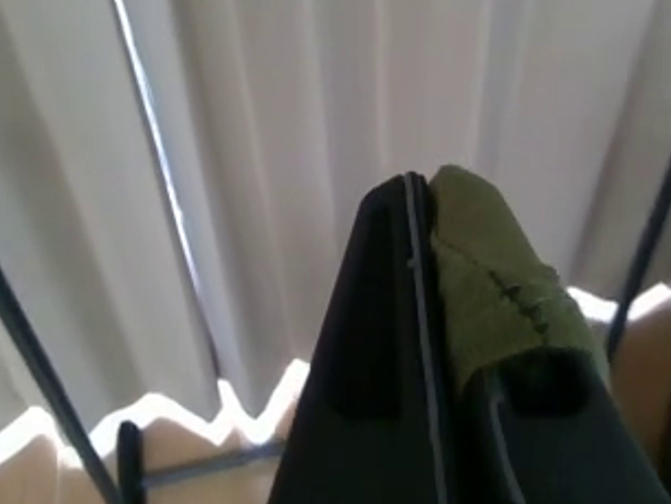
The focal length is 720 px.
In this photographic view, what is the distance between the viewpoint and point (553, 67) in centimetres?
88.6

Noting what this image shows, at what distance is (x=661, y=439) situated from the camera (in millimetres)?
1137

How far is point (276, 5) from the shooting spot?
0.734 metres

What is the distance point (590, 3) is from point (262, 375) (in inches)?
29.01

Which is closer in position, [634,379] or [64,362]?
[64,362]

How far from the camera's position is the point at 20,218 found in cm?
88.0

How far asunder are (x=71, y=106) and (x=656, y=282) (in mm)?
1048

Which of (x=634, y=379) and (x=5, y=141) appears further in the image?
(x=634, y=379)

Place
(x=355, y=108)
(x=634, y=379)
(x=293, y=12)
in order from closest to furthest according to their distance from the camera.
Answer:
(x=293, y=12)
(x=355, y=108)
(x=634, y=379)

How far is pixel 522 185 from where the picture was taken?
40.66 inches

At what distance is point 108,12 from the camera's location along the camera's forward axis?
673mm

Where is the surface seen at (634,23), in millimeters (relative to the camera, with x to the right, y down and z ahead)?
(363, -279, 849)

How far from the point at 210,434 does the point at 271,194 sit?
0.493m

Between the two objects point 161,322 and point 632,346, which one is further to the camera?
point 632,346

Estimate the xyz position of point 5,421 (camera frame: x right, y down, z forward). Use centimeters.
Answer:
(-53.6, 27.5, 120.8)

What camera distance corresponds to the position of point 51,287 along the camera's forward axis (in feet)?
3.197

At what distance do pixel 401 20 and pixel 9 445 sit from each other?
0.949m

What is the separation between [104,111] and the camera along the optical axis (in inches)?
30.67

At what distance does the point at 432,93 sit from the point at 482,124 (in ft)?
0.272

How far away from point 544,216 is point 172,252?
55.2 centimetres

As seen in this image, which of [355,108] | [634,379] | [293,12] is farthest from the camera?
[634,379]

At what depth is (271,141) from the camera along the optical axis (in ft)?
2.898

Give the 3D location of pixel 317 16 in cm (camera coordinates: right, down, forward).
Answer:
(-1.8, -24.0, 72.6)
